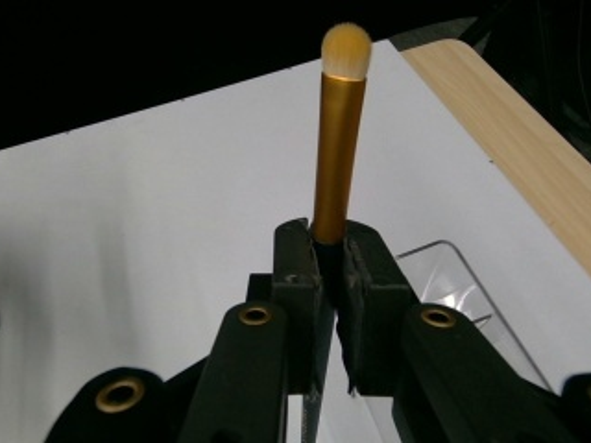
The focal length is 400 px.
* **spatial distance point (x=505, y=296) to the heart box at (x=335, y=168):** Heart box not visible.
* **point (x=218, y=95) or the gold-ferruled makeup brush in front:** The gold-ferruled makeup brush.
